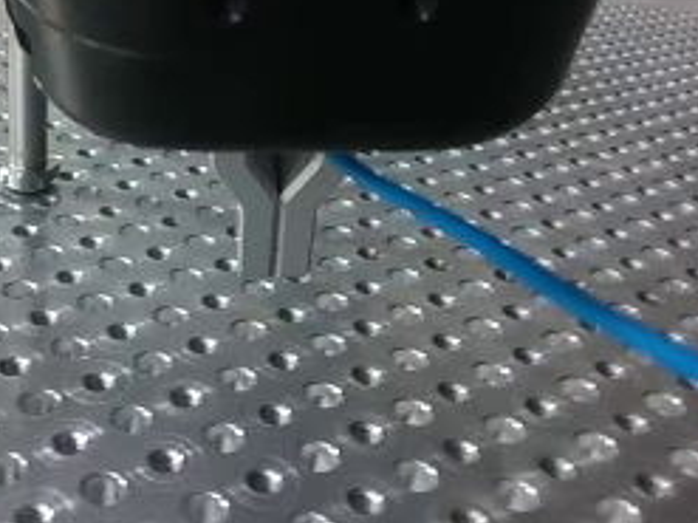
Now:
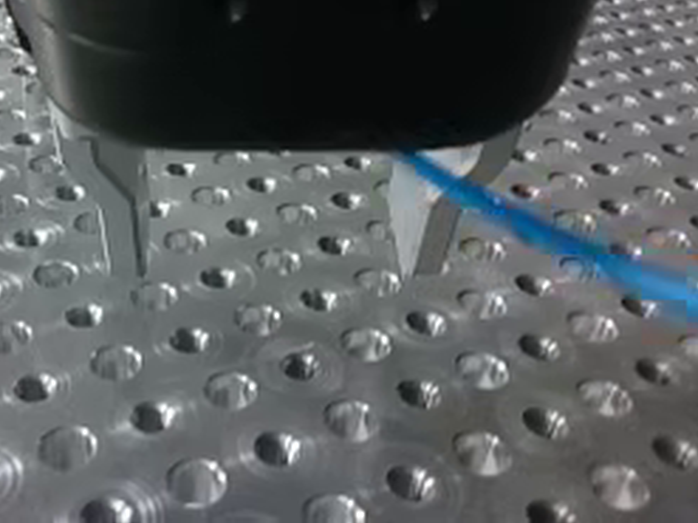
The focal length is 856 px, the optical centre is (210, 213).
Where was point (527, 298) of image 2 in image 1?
[557, 484]
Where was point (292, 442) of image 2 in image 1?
out of view
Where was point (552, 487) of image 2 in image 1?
out of view
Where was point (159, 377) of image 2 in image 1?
out of view
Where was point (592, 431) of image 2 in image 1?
out of view
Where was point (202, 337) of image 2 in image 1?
out of view
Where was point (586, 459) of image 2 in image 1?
out of view
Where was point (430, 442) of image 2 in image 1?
out of view
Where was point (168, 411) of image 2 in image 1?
out of view
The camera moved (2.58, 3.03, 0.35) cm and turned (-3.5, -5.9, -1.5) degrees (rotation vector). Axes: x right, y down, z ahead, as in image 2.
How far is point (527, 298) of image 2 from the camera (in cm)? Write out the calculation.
Match in image 1: (557, 484)
Lens distortion: small
With the camera's turn undone = (557, 484) rotated by (3.5, 5.9, 1.5) degrees = (650, 449)
Shift in y = 449 - 298 = 151 px
Pixels from centre = 449 - 213 = 236 px
Depth = (focal length * move down - pixels from centre * move ahead) / shift = (856 * 3.03 - 236 * 0.35) / 151 = (2593.68 - 82.6) / 151 = 2511.08 / 151 = 16.6 cm
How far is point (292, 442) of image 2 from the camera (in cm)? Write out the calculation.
Match in image 1: out of view, so can't triangulate
Depth by eye ~ 13.3 cm
